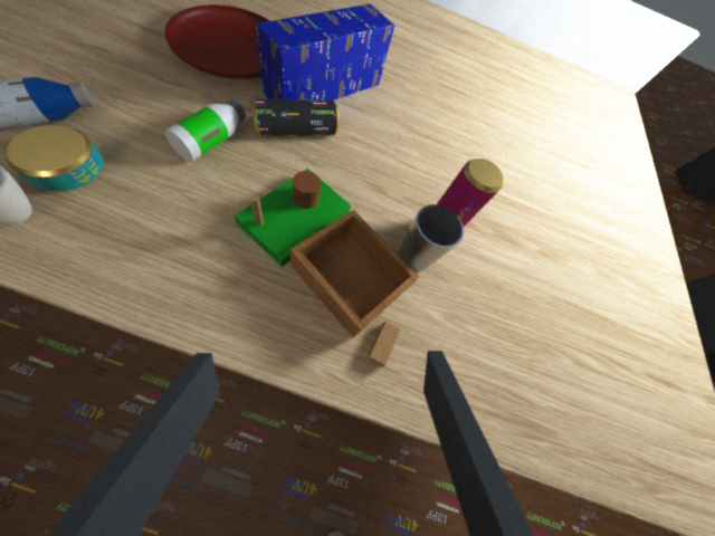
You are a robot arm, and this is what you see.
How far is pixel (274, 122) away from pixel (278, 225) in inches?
Roughly 6.9 inches
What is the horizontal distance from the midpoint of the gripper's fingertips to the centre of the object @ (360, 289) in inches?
Roughly 6.2 inches
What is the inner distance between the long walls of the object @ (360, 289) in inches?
Roughly 3.5 inches
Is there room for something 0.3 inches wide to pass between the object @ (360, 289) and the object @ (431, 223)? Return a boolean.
True
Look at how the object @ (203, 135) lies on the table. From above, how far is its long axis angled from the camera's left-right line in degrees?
Roughly 57 degrees
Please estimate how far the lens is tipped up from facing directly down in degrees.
Roughly 28 degrees
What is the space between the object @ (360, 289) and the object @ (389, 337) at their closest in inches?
Roughly 0.5 inches
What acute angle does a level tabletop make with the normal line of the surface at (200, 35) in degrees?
Roughly 90 degrees
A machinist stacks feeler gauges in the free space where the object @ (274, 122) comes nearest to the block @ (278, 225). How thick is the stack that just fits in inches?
Roughly 2.9 inches
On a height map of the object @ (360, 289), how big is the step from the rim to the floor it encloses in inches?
Roughly 1.5 inches
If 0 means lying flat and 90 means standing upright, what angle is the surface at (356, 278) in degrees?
Roughly 0 degrees
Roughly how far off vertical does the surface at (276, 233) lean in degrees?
Roughly 90 degrees
